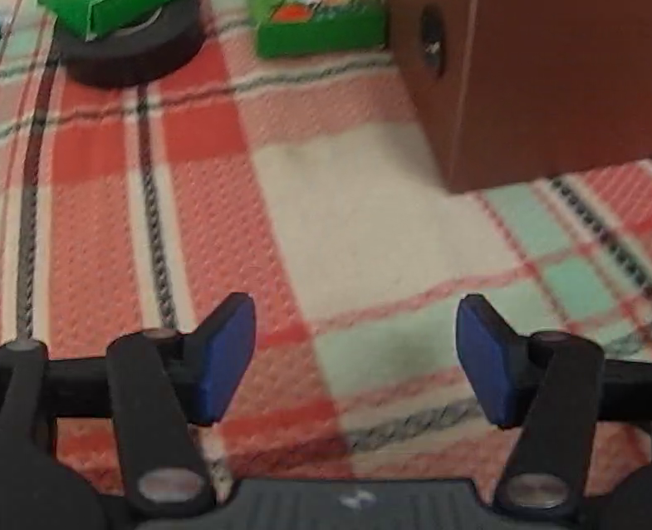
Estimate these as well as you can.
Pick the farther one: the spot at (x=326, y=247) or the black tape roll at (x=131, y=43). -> The black tape roll at (x=131, y=43).
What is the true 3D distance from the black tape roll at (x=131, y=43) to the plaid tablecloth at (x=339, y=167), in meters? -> Approx. 0.112 m.
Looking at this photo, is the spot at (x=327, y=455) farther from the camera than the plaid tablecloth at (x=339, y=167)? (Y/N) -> N.
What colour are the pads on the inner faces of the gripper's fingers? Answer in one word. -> Blue
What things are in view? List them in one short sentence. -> A brown box, two green items, a round black object and a gripper are in view, over a patterned cloth.
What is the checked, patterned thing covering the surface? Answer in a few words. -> A plaid cloth
